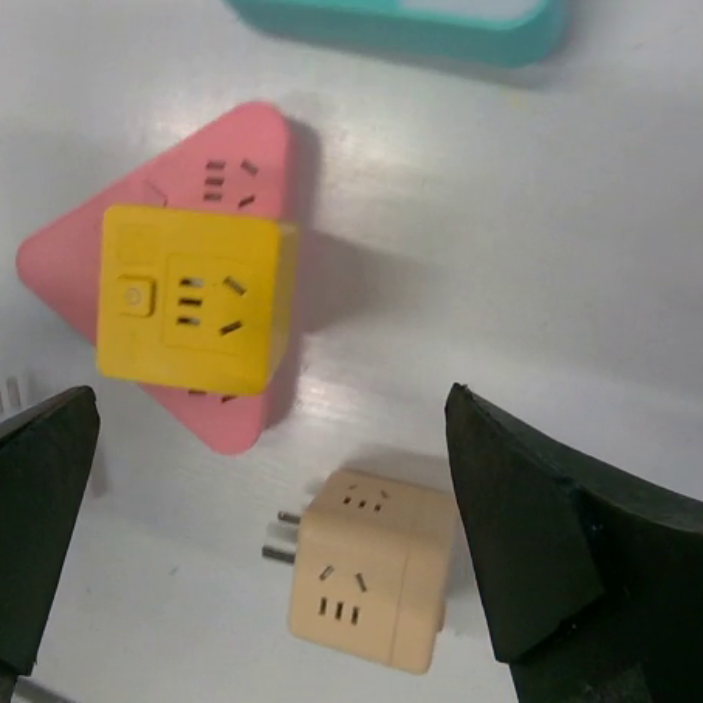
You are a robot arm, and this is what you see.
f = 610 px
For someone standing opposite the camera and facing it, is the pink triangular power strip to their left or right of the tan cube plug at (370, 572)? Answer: Right
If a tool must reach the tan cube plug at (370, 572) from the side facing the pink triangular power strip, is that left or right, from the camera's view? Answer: Left
